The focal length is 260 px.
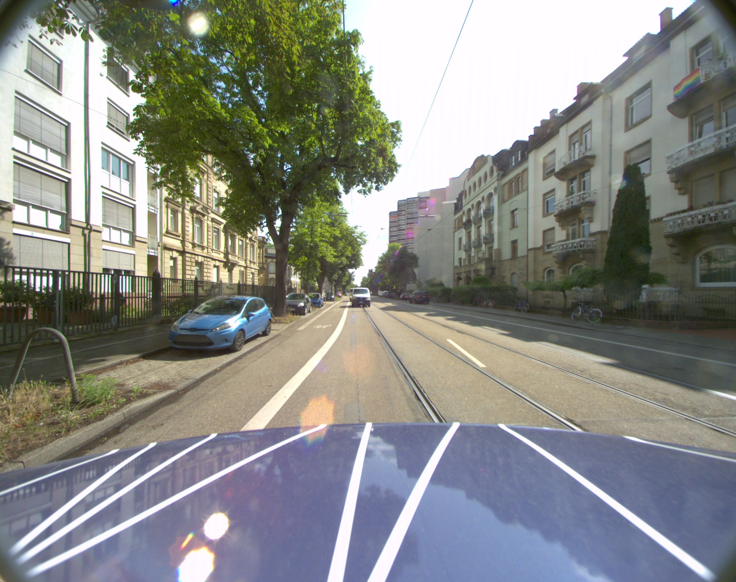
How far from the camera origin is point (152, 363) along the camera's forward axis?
20.0ft

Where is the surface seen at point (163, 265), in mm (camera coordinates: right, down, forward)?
(-15117, -2078, 19015)

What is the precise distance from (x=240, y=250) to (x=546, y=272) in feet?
113

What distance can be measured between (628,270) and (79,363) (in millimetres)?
19332

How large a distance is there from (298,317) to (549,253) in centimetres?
2299

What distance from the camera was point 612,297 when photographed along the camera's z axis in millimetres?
12450

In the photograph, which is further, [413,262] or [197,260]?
[413,262]

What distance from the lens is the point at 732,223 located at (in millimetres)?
12213

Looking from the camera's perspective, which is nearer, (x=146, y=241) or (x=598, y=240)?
(x=146, y=241)

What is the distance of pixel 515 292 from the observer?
26.3m

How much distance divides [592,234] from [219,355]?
2457 cm

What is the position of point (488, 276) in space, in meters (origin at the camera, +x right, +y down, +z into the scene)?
(14.52, -2.07, 31.46)

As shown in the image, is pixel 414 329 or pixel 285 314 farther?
pixel 285 314

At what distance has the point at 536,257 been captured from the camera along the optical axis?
25.4 meters

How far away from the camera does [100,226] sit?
14.1 metres

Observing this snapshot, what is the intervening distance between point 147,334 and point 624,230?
2043cm

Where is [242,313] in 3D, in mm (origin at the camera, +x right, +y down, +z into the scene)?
(-3722, 582, 7608)

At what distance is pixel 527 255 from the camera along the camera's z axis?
1059 inches

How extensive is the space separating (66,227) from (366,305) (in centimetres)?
2275

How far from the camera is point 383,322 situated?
13.4m

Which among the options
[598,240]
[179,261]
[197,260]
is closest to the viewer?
[598,240]

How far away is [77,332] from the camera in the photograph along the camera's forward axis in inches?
357

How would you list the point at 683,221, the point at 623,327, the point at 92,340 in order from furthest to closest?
the point at 683,221
the point at 623,327
the point at 92,340
